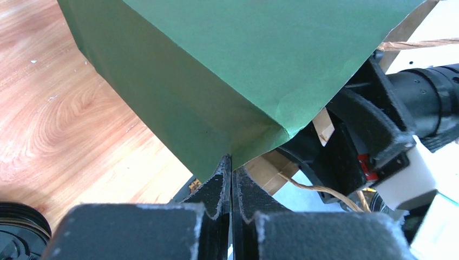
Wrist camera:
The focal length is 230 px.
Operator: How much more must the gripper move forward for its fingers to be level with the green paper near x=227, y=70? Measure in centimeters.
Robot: 1.5 cm
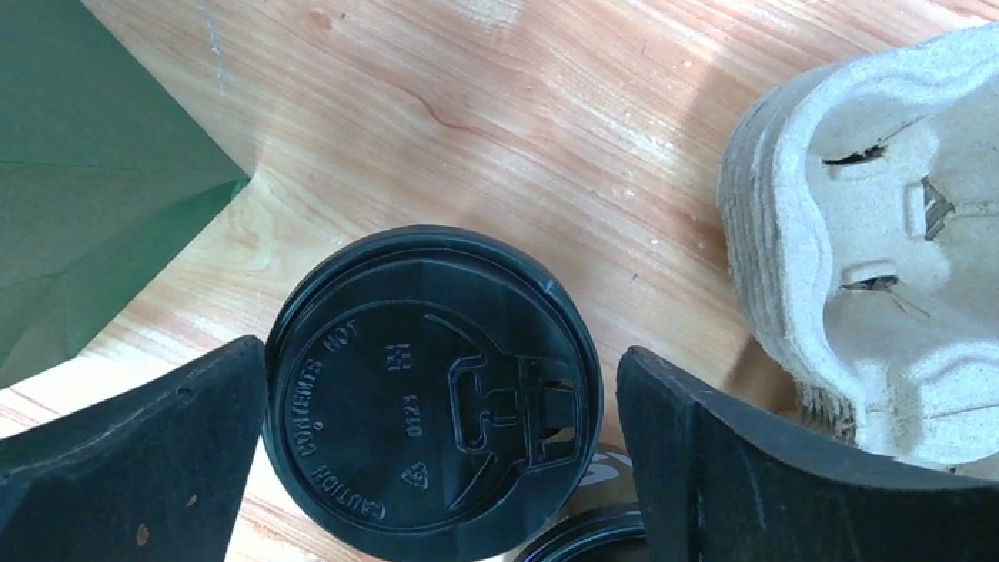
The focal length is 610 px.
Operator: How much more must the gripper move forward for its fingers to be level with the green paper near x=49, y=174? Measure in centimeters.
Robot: 1.4 cm
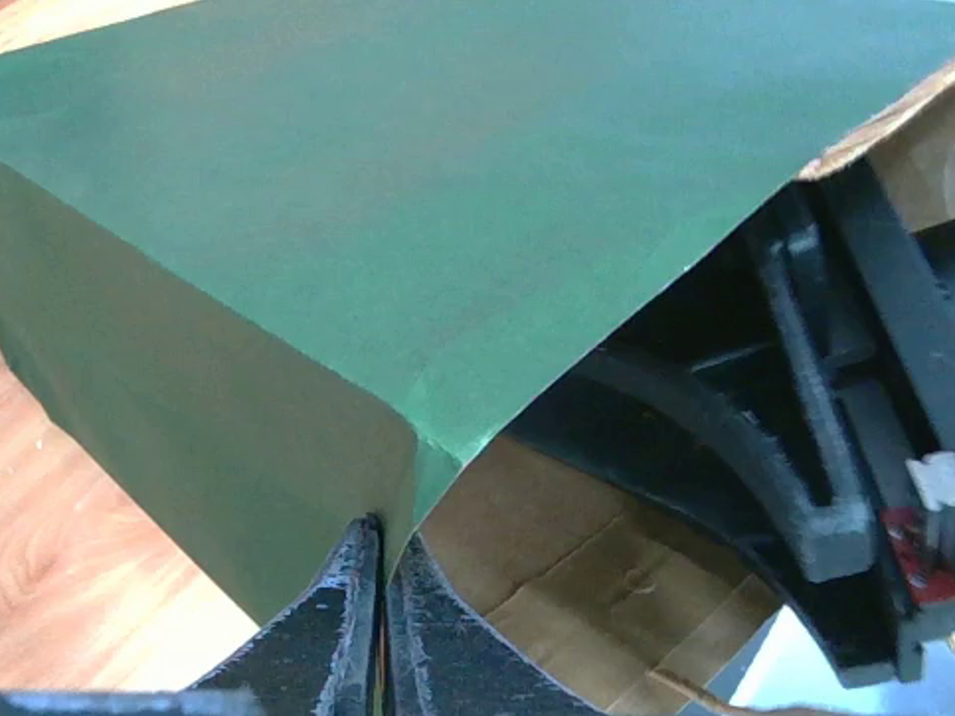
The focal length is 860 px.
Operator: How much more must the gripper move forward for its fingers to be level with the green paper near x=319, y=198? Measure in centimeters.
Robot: 6.3 cm
